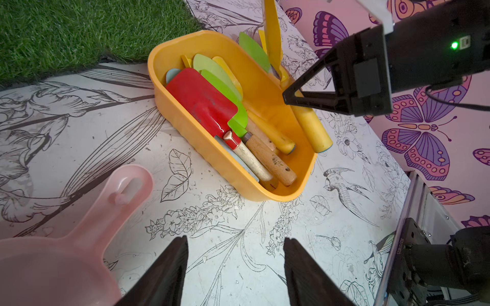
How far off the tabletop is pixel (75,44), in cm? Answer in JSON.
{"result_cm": 2.6}
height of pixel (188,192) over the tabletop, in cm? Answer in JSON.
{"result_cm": 0.0}
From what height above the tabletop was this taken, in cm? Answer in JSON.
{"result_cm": 22.3}
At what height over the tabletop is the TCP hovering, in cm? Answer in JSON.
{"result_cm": 12.5}
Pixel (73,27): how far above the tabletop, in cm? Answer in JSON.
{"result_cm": 3.0}
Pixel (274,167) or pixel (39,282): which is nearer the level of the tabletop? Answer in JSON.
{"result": "pixel (39,282)"}
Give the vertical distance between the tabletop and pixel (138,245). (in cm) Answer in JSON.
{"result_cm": 0.0}
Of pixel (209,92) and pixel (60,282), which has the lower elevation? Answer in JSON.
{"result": "pixel (60,282)"}
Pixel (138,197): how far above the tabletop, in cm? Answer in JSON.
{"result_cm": 3.4}
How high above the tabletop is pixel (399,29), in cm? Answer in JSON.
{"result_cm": 20.4}
